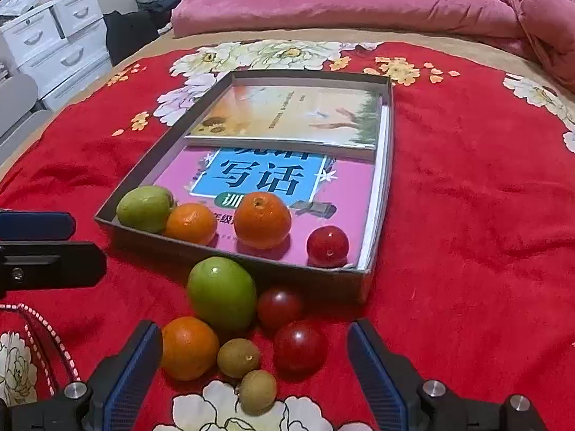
If the camera may only move in a straight line, which of the books near <292, 125> or the red cherry tomato near <327, 247> is the shorter trip to bump?
a) the red cherry tomato b) the books
Answer: a) the red cherry tomato
If the arm swaps the places of the red cherry tomato near <327, 247> and the larger green fruit near <223, 294>, which way does the red cherry tomato near <327, 247> travel in the image, right or left?
a) right b) left
Answer: b) left
Which of the larger green fruit near <223, 294> or the books near <292, 125> would a ball rolled straight from the camera at constant speed take longer to hit, if aimed at each in turn?
a) the larger green fruit b) the books
Answer: b) the books
If the column index for the red cherry tomato near <327, 247> were accidentally copied from the larger green fruit near <223, 294>, would it be too small or too large, with columns numbered left to right?
a) too small b) too large
Answer: a) too small
